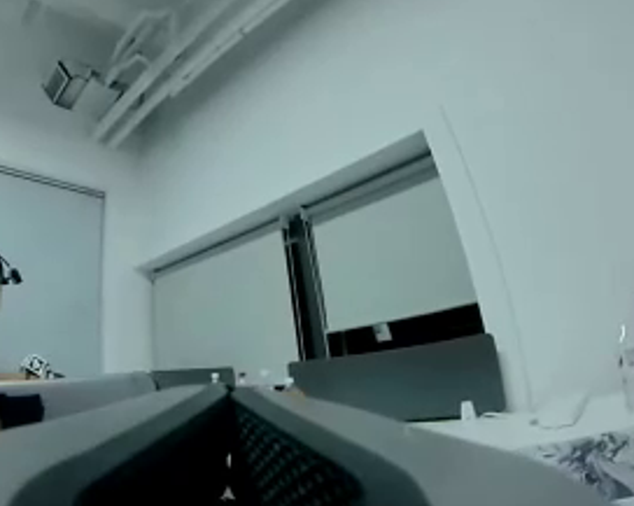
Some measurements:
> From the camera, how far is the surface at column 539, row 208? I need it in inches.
42.8 inches
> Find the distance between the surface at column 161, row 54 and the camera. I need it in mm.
1706 millimeters
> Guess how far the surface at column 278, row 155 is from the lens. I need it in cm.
171.2 centimeters
